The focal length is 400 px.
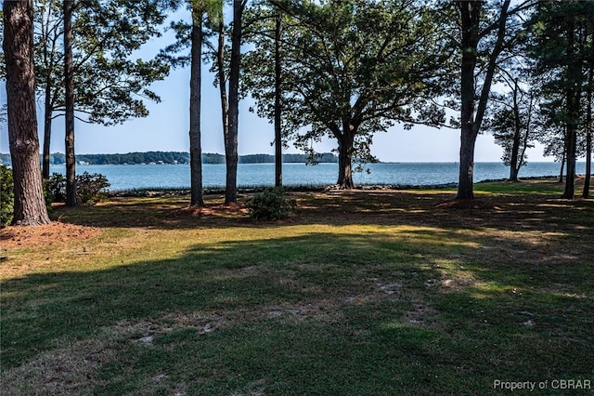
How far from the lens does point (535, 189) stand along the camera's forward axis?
22.3 meters

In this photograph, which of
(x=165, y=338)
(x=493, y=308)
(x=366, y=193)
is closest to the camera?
(x=165, y=338)

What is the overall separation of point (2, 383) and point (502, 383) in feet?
10.8

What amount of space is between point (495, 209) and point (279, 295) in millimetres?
10409

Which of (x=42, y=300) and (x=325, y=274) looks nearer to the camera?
(x=42, y=300)

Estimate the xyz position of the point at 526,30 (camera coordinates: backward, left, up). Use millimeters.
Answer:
(-10602, -6124, 4466)

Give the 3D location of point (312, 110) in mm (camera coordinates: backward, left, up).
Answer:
(-20578, -792, 4538)

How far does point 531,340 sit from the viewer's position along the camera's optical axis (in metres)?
3.19

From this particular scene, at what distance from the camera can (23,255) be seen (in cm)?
636

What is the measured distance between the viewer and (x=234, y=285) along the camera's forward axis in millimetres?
4672

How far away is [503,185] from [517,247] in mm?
22125

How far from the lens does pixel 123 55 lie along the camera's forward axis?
18297mm

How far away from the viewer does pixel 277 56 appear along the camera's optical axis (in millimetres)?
16875

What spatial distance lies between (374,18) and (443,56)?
3216 mm

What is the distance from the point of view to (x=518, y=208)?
42.0 feet

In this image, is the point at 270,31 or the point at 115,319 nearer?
the point at 115,319

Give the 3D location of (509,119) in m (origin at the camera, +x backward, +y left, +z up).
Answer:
(-18.06, -9.63, 3.56)

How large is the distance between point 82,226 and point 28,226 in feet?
3.64

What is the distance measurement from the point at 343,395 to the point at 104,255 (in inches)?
207

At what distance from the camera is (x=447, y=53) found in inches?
573

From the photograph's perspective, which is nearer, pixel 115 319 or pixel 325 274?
pixel 115 319

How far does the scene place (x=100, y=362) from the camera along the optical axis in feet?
9.55

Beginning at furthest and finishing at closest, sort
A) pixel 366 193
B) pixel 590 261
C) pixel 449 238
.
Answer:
pixel 366 193
pixel 449 238
pixel 590 261
